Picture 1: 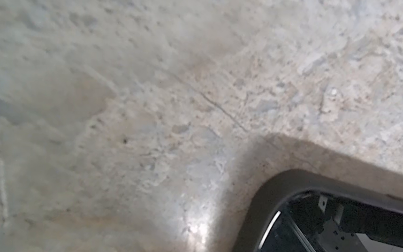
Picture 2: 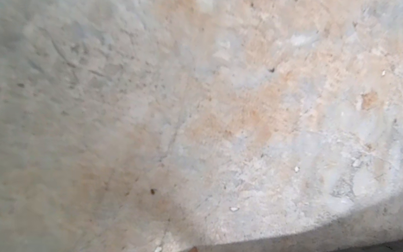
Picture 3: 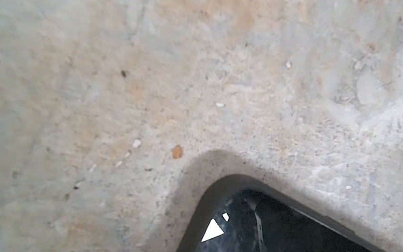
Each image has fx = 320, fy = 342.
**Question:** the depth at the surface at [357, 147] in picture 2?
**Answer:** Measured from the camera, the surface at [357, 147] in picture 2 is 13cm away.

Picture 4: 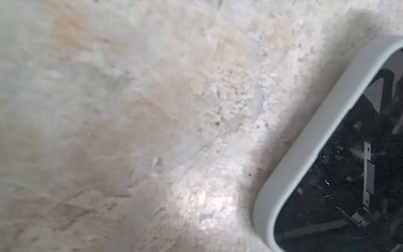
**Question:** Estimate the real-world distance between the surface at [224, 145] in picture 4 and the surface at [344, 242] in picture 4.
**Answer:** Taking depth into account, the surface at [224, 145] in picture 4 and the surface at [344, 242] in picture 4 are 6cm apart.

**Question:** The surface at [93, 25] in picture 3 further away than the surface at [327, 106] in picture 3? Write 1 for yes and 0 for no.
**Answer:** 0

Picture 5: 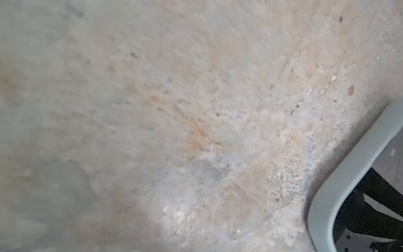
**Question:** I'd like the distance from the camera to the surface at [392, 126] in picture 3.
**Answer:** Seen from the camera, the surface at [392, 126] in picture 3 lies at a depth of 13cm.

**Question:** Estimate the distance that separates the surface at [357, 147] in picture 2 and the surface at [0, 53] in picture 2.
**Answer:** Straight-line distance, the surface at [357, 147] in picture 2 to the surface at [0, 53] in picture 2: 12cm.

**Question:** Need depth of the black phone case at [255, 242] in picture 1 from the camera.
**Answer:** Looking through the camera, the black phone case at [255, 242] in picture 1 is about 9cm away.

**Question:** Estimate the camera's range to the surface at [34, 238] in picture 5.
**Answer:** The surface at [34, 238] in picture 5 is at a depth of 7cm.

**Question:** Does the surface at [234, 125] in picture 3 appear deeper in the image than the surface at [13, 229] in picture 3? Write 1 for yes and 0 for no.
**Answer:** 1

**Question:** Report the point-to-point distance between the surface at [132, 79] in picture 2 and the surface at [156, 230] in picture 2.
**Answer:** The Euclidean distance from the surface at [132, 79] in picture 2 to the surface at [156, 230] in picture 2 measures 4cm.

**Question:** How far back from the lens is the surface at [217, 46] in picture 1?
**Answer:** The image puts the surface at [217, 46] in picture 1 at a depth of 8cm.

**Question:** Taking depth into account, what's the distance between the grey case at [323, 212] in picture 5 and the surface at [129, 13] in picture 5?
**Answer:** The Euclidean distance from the grey case at [323, 212] in picture 5 to the surface at [129, 13] in picture 5 measures 9cm.

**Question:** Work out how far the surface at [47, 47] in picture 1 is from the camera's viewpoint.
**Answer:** The surface at [47, 47] in picture 1 appears at a camera distance of 7cm.

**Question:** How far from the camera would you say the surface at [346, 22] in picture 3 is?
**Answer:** In camera coordinates, the surface at [346, 22] in picture 3 has a depth of 12cm.

